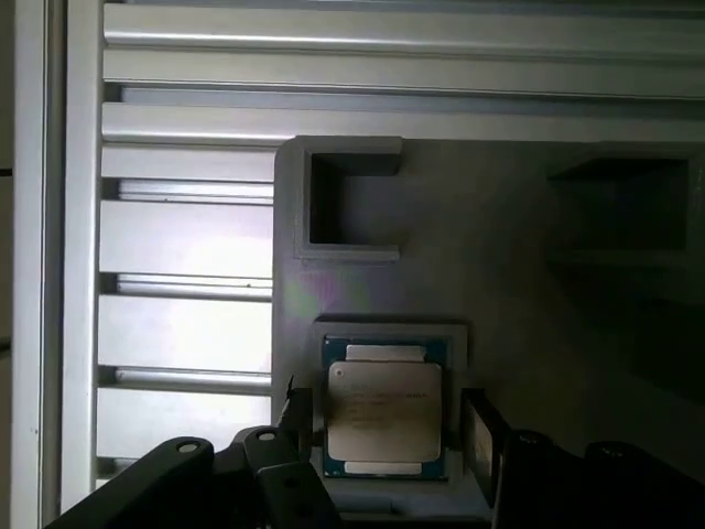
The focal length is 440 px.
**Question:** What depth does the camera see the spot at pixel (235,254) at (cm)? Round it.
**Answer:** 18 cm, roughly.

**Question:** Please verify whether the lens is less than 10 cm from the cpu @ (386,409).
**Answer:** no

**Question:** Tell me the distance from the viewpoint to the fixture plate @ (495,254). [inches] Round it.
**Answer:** 7 in from the camera.

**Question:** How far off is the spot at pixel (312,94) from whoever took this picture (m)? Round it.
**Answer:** Its depth is about 0.18 m.

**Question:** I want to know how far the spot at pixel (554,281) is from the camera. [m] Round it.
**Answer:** It's 0.17 m away.

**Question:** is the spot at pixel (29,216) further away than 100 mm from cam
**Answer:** yes

